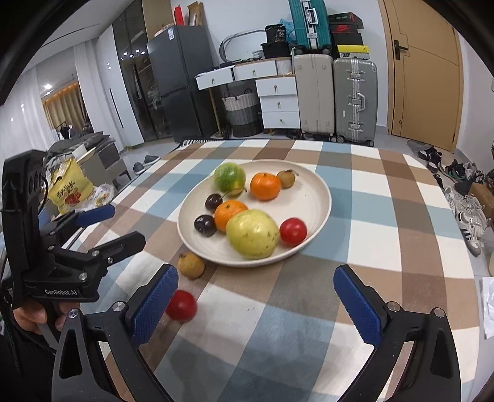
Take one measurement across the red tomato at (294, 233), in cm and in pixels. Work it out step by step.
True size ~ 2.8 cm
Edges: (287, 219), (299, 244)
Size in the image = sqrt((299 - 287)**2 + (244 - 219)**2) = 28 px
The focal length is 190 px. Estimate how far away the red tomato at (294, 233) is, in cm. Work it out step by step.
Depth = focal length * true size / size in the image = 190 * 2.8 / 28 = 19.0 cm
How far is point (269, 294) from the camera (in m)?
0.169
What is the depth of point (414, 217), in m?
0.194
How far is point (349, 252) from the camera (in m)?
0.185
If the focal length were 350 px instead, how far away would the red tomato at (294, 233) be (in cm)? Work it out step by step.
Depth = focal length * true size / size in the image = 350 * 2.8 / 28 = 35.0 cm
